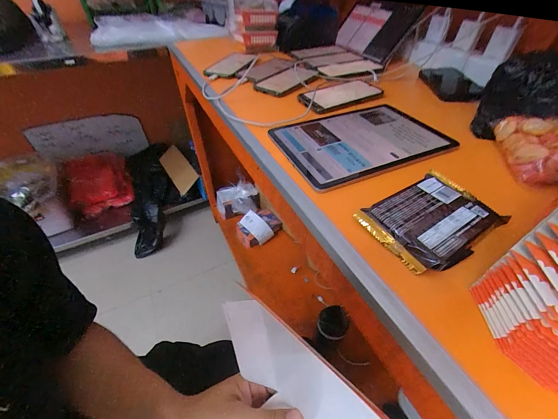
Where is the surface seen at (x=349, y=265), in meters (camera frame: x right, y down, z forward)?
(0.066, 0.052, 0.233)

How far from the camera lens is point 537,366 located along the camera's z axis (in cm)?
16.9

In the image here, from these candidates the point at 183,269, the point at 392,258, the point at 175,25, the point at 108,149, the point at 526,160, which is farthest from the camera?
the point at 108,149

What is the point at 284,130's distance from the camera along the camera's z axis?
39.7cm

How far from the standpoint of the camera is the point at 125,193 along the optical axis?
1.276m

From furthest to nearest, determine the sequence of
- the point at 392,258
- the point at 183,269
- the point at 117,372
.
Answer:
the point at 183,269, the point at 117,372, the point at 392,258

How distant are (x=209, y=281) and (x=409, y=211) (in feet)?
3.548

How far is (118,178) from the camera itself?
4.248 feet

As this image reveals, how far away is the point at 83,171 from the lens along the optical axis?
121.7 cm

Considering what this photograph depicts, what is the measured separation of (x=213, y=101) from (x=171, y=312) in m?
0.930

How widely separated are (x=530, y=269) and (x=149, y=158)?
1.522 metres

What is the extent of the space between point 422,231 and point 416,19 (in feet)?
1.994

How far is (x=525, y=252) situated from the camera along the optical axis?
0.173 metres

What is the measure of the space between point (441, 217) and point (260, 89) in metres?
0.427

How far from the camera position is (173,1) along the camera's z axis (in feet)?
2.525

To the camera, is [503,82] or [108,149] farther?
[108,149]

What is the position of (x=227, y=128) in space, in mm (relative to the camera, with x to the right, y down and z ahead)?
(-93, -147, 454)

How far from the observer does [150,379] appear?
26.8cm

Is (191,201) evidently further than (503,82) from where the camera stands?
Yes

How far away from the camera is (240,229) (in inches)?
45.85

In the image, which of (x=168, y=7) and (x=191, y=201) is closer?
(x=168, y=7)

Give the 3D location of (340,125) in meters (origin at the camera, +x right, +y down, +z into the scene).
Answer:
(0.105, -0.143, 0.424)

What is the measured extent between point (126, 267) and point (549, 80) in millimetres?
1454
